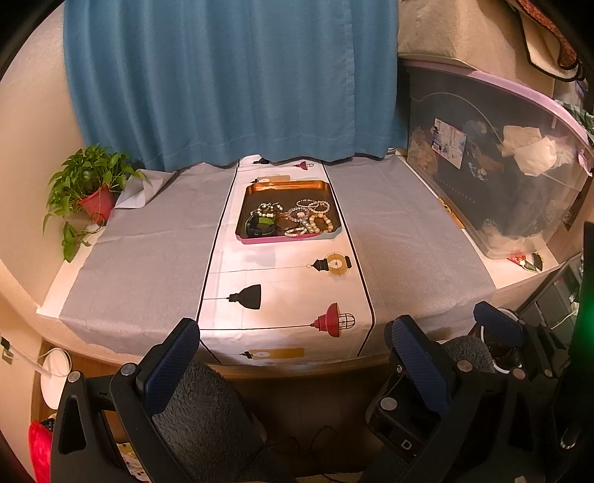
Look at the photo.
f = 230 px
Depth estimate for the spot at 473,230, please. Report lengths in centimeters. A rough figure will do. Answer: ~50 centimeters
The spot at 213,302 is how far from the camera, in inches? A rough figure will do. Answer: ~17 inches
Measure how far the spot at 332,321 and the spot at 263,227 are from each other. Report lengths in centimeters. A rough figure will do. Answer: ~27 centimeters
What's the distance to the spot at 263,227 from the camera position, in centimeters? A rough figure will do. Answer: ~53 centimeters
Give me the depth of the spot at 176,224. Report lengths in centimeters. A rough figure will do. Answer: ~60 centimeters
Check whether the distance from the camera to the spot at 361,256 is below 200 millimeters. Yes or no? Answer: No
